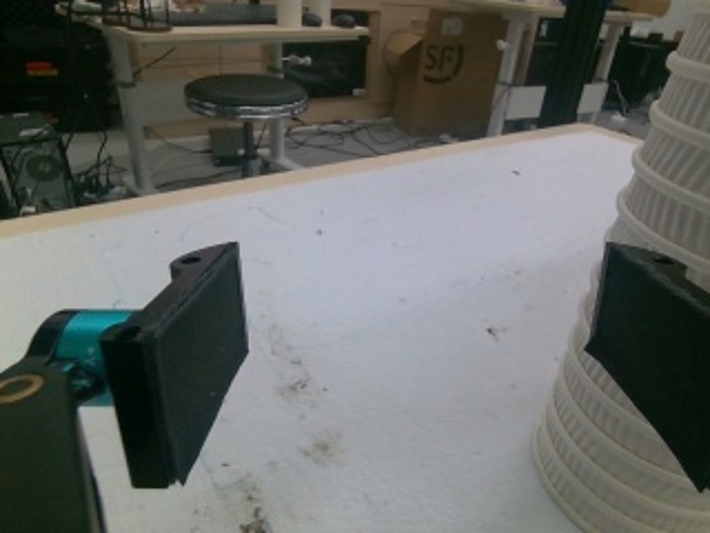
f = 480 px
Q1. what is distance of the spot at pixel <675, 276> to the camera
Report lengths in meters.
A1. 0.086 meters

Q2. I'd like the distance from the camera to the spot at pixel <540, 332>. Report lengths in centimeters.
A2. 28.7 centimeters

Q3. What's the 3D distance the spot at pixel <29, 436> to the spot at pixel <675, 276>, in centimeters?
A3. 10.2 centimeters

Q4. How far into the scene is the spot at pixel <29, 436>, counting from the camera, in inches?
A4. 2.2 inches

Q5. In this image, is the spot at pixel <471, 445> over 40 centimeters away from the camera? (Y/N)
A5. N

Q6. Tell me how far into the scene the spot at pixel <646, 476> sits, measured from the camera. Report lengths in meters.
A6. 0.159 meters

